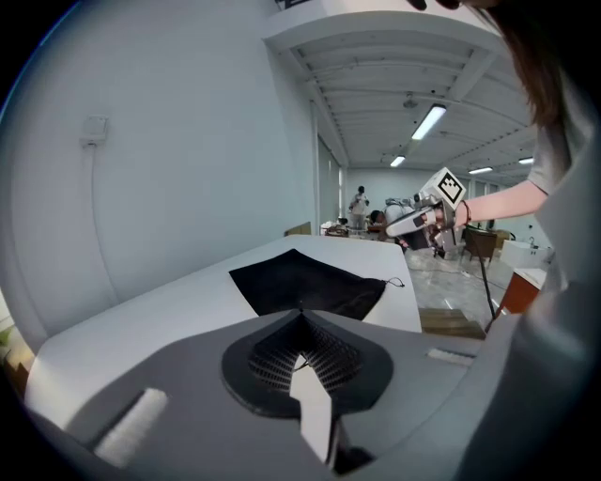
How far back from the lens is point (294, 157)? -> roughly 122.9 cm
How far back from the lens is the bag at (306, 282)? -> roughly 33.8 cm
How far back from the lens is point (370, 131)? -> roughly 261.2 cm
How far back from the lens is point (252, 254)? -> roughly 56.7 cm
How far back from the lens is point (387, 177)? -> roughly 458.6 cm
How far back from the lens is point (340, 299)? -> roughly 26.6 cm
